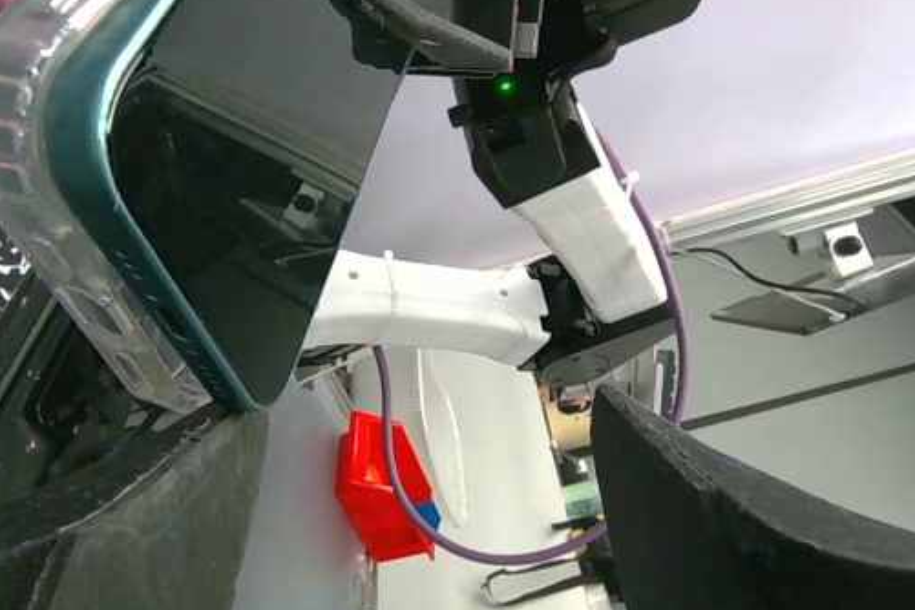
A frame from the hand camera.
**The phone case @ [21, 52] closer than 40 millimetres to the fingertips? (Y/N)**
N

